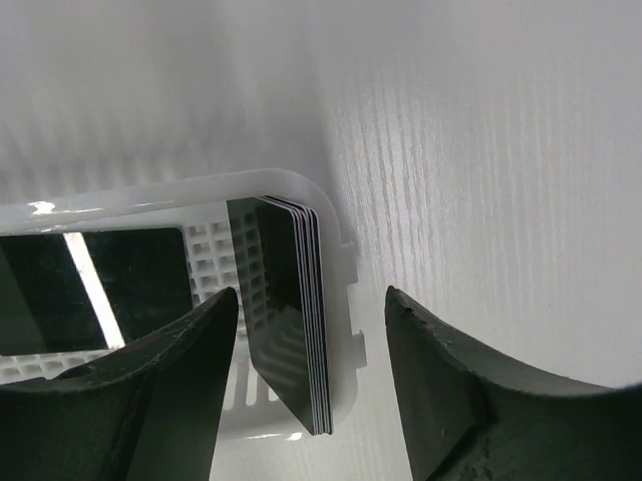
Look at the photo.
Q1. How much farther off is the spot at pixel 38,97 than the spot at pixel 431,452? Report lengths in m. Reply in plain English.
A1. Close to 0.052 m.

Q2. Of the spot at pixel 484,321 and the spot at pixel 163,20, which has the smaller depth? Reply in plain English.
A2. The spot at pixel 163,20 is the nearer one.

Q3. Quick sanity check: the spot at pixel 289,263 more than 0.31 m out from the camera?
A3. No

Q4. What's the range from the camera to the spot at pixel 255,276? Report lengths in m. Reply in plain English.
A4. That's 0.153 m.

